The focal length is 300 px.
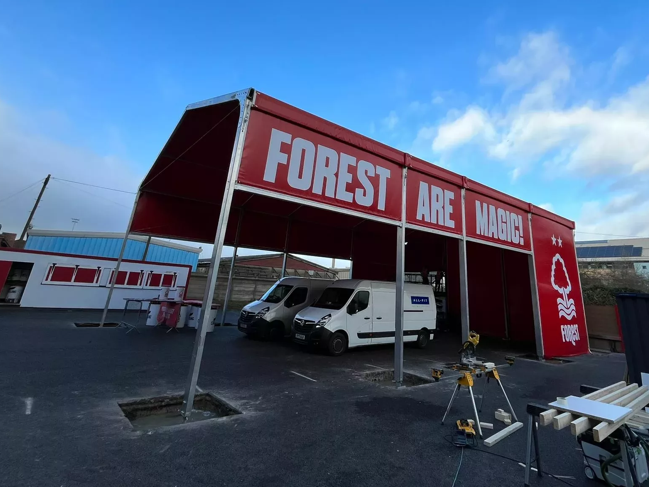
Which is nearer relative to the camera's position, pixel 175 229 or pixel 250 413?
pixel 250 413

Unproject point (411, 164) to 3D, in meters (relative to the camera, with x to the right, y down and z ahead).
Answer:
(2.28, -2.01, 7.33)

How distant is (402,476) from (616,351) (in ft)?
47.9

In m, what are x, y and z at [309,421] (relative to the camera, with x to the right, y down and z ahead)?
(-0.16, 2.38, 4.06)

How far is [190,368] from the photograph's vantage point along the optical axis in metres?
4.41

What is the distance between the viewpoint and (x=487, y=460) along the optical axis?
3000mm

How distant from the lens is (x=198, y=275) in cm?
2295

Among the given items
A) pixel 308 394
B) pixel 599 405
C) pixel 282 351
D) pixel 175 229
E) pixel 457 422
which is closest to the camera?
pixel 599 405

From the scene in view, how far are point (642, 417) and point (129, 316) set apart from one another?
18722 millimetres

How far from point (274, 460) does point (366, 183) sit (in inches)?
202

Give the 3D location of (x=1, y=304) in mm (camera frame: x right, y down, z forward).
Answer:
(-14950, 2878, 16563)

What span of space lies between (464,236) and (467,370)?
4873mm

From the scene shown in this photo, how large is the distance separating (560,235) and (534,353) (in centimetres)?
483

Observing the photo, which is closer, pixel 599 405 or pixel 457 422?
pixel 599 405

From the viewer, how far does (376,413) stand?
4.37m

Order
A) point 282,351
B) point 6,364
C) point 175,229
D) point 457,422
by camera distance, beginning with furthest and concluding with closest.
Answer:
point 175,229, point 282,351, point 6,364, point 457,422

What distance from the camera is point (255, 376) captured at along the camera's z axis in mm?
6201

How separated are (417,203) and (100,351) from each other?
8443 millimetres

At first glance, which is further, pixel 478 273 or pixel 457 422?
pixel 478 273

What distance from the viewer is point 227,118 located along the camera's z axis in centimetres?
665

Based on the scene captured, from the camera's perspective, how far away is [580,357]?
961 cm

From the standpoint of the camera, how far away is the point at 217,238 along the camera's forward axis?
4.71 m

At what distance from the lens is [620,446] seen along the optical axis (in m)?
2.03
